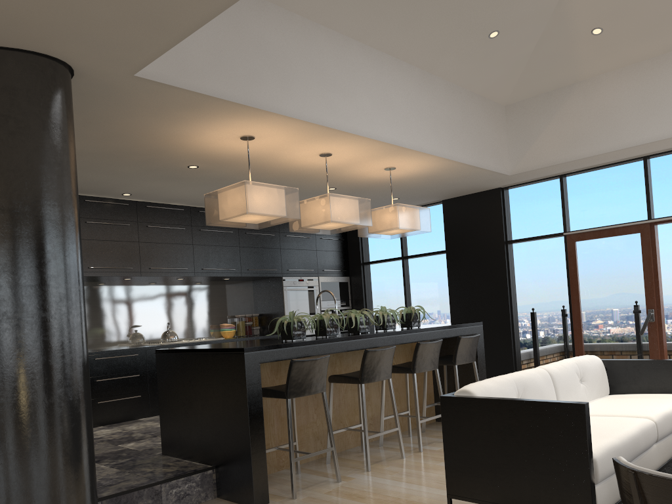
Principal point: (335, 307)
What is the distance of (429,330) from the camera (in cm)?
540

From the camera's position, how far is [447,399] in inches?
128

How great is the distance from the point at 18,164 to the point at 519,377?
10.1ft

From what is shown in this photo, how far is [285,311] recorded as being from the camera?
8.24 meters

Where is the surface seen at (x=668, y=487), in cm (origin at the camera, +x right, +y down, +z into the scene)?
(103, 56, 180)

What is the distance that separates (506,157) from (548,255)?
1.32 metres

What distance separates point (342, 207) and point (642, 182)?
11.7ft

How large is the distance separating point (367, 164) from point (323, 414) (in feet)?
8.25

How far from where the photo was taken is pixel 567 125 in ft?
20.6

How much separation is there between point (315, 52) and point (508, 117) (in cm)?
311

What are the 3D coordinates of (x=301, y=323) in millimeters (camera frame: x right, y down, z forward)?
(-271, 123, 4560)

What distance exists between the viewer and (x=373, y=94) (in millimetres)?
5027

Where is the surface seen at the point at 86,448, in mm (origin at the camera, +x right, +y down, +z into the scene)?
(-1359, 770, 3162)

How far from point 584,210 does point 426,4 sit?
3.30 m

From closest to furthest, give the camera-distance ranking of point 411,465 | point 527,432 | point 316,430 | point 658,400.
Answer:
point 527,432 < point 658,400 < point 411,465 < point 316,430

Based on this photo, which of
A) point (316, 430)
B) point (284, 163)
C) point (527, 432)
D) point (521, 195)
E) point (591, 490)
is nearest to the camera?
point (591, 490)

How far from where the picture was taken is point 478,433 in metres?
3.11

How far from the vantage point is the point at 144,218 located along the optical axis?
6.76 metres

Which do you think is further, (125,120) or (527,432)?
(125,120)

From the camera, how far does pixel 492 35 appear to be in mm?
5372

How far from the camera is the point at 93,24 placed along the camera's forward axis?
2822 mm

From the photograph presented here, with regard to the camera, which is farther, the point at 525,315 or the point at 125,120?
the point at 525,315

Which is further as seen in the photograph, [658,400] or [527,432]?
[658,400]
